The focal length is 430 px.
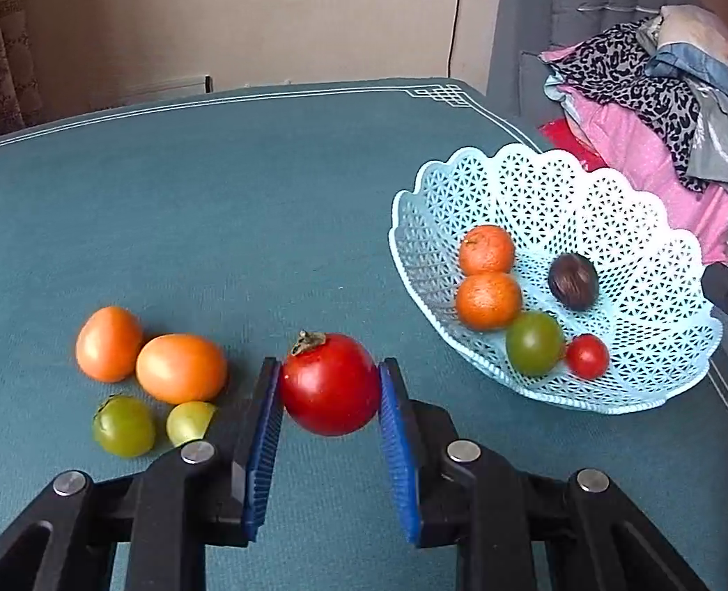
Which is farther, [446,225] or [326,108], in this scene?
[326,108]

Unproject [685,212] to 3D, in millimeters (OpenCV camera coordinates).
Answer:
(914, -209, 942)

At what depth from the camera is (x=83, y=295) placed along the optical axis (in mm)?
239

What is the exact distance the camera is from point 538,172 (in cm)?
30.4

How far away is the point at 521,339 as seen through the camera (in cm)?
21.7

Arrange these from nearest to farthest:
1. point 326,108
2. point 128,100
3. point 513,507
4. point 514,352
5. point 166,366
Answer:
1. point 513,507
2. point 166,366
3. point 514,352
4. point 326,108
5. point 128,100

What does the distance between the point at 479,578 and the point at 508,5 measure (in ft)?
6.01

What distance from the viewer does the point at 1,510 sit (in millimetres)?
137

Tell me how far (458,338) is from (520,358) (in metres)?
0.04

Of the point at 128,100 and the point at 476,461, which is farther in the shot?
the point at 128,100

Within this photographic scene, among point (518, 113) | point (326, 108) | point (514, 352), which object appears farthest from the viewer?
point (518, 113)

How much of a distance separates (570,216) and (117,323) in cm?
31.6

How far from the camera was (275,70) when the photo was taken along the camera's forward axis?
4.290 ft

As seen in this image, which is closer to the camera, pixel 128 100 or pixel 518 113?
pixel 128 100

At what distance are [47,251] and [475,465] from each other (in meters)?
0.32

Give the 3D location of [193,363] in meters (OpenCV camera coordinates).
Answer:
(-0.079, 0.033, 0.188)

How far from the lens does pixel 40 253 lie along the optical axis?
0.839ft

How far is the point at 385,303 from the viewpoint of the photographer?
268mm

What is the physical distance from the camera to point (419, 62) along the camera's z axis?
147.5cm

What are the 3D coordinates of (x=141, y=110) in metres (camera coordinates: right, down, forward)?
(-0.267, -0.223, 0.434)

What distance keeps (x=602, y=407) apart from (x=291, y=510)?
144 millimetres

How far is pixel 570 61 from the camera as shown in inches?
51.01

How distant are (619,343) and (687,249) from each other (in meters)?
0.08
